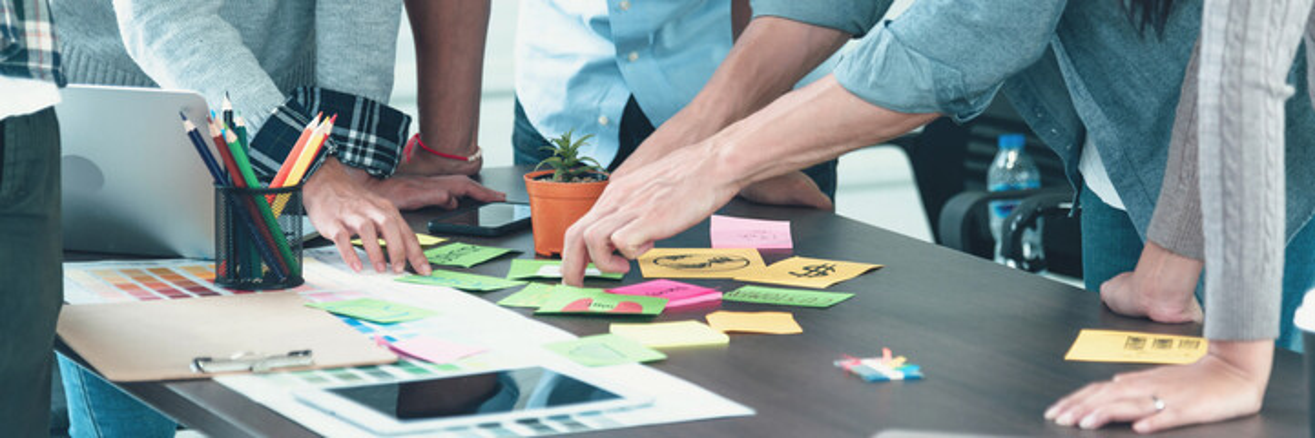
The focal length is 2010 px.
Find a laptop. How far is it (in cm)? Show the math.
Pixel: (135, 174)
Endpoints: (88, 86), (181, 256)
Size in the image = sqrt((181 - 88)^2 + (256 - 86)^2) = 194 px
Real size: about 24.0 cm
Depth = focal length * real size / size in the image = 2010 * 24.0 / 194 = 248.7 cm
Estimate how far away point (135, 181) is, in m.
2.499
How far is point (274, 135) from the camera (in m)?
2.637
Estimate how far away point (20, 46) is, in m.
1.980
